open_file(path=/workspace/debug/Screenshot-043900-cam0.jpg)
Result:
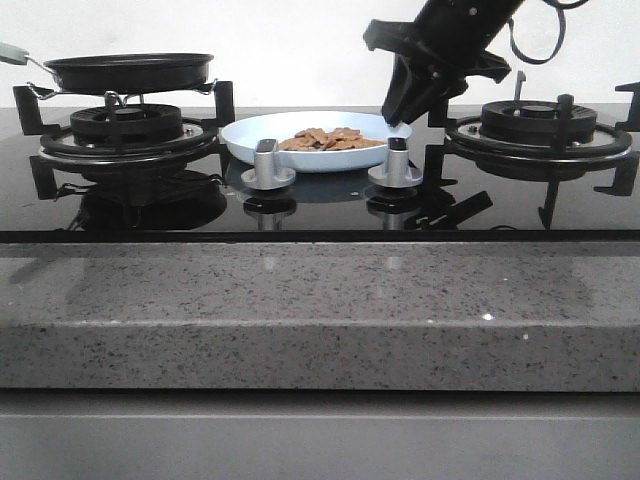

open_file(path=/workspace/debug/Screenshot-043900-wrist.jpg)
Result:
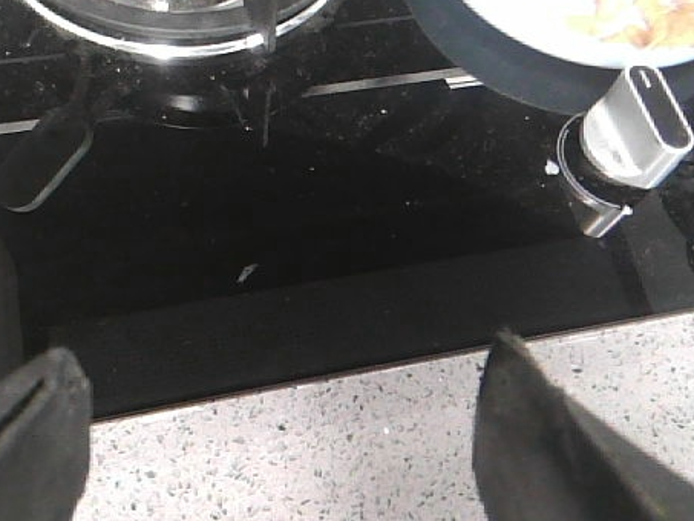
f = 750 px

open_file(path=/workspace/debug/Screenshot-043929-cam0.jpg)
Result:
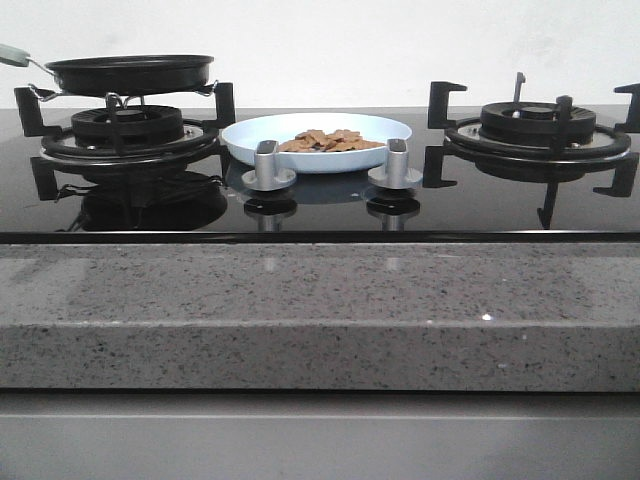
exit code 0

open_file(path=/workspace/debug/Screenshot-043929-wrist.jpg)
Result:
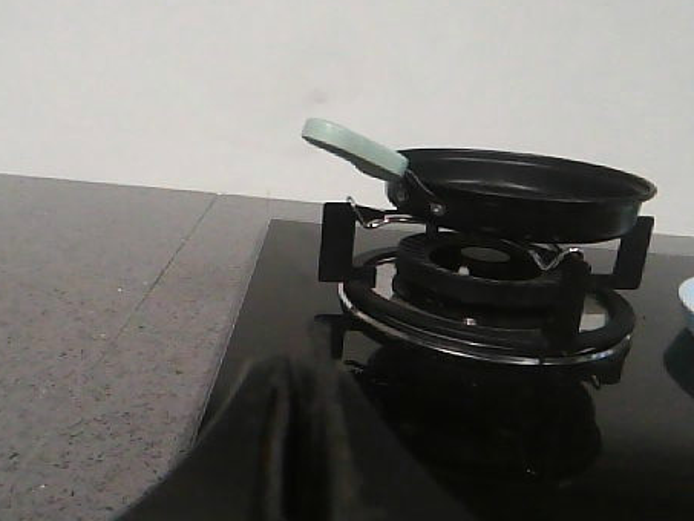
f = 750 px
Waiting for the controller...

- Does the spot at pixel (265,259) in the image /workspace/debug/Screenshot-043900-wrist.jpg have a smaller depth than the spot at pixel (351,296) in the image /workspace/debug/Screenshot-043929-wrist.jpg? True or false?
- true
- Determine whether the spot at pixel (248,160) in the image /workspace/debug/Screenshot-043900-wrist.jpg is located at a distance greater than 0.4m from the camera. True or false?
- false
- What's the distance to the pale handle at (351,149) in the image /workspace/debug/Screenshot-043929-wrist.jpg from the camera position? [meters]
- 0.37m
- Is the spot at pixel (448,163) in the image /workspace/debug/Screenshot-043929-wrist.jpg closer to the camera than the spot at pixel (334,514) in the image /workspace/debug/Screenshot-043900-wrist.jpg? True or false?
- false
